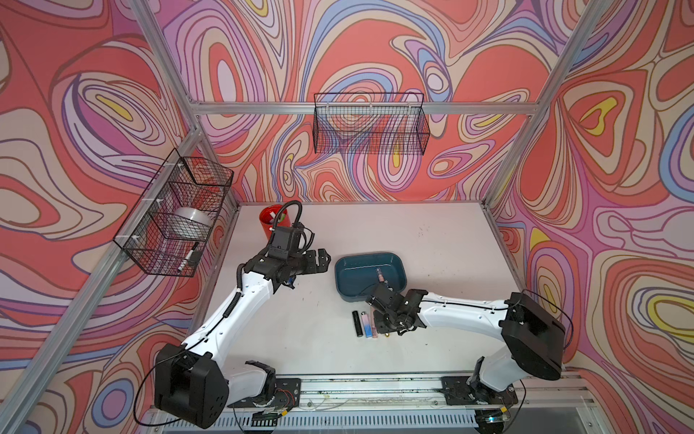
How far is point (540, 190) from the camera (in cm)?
91.3
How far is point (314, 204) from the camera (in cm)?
125.6
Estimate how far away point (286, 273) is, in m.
0.599
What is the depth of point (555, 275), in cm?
86.3
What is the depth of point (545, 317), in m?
0.473
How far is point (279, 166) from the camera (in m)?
1.117
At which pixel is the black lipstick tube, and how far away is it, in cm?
(358, 326), 85.8 cm
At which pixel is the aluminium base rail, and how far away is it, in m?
(452, 397), 0.718 m
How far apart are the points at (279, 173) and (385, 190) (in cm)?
48.0
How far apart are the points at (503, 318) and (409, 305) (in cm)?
20.2
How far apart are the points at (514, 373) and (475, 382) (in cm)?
14.6
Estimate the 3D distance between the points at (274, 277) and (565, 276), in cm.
86.8
